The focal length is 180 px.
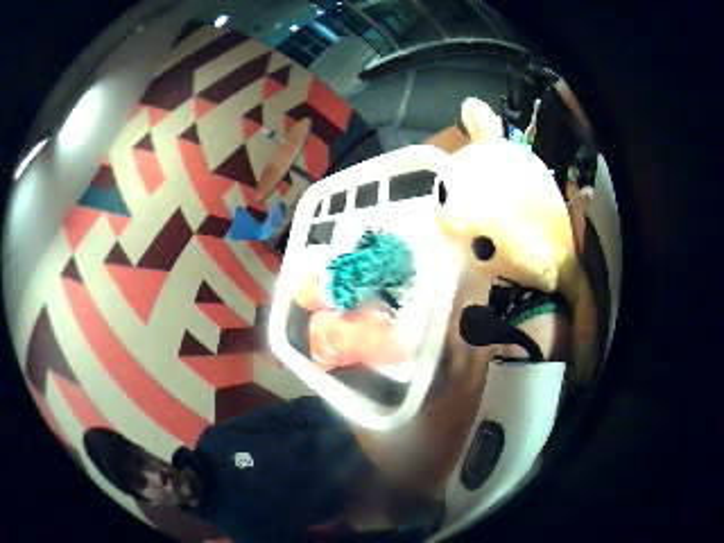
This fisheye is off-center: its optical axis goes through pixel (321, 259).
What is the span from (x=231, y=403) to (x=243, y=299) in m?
0.972

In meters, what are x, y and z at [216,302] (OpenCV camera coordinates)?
(-0.939, 0.381, 1.395)

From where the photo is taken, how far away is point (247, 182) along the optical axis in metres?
2.099

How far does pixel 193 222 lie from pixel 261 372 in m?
1.696

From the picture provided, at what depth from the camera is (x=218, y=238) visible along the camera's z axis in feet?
6.071

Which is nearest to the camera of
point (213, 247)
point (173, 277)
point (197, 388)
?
point (197, 388)

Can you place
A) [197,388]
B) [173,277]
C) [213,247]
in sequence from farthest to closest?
[213,247] > [173,277] > [197,388]

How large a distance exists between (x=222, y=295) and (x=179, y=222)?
37.87 inches

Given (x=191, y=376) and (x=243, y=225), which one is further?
(x=243, y=225)

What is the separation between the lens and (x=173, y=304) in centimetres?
108.4

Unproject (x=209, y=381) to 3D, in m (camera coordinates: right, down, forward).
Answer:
(-0.733, 0.801, 0.867)

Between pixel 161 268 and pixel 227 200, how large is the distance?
1170 millimetres

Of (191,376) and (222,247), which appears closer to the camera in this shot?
(191,376)

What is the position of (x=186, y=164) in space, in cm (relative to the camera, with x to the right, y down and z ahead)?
(-160.7, -114.4, 158.6)

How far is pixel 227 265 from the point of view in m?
1.739

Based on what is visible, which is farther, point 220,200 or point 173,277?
point 220,200

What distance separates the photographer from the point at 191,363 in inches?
34.58

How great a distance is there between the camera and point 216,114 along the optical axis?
5.277 ft

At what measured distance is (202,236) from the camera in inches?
66.83

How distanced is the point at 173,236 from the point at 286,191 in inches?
64.17

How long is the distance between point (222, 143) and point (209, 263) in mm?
1548

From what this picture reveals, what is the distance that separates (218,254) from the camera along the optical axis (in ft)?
5.686

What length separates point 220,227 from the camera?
1929 mm
